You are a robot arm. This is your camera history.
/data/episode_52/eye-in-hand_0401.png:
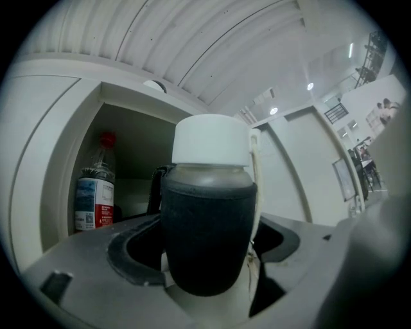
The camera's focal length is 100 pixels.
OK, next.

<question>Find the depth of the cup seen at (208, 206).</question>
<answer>Roughly 72mm.</answer>
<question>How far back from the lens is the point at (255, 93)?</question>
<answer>Depth: 851mm.</answer>
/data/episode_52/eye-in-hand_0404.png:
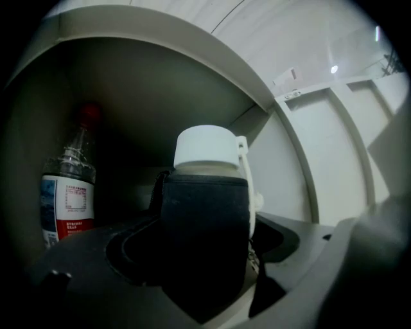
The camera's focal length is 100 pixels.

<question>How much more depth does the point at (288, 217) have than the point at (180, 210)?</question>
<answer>The point at (288, 217) sits 38mm further back.</answer>
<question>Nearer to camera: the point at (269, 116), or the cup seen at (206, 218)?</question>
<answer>The cup seen at (206, 218) is in front.</answer>
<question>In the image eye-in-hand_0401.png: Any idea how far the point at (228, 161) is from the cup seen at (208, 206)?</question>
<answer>Somewhere around 42mm.</answer>
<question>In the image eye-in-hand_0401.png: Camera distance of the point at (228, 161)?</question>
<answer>85mm from the camera.</answer>
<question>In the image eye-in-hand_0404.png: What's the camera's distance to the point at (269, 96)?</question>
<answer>Roughly 105mm.</answer>
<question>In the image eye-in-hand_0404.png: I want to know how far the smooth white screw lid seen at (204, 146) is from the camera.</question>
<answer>About 80mm from the camera.</answer>
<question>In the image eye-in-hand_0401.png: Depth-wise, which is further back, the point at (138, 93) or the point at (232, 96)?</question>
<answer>The point at (232, 96) is the more distant one.</answer>
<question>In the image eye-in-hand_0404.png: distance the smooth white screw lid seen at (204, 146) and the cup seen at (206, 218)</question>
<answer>It comes to 58mm.</answer>
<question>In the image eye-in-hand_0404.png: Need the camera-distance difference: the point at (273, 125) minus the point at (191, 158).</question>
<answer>Just about 47mm.</answer>
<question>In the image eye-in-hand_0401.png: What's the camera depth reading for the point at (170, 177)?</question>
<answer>Roughly 92mm from the viewpoint.</answer>
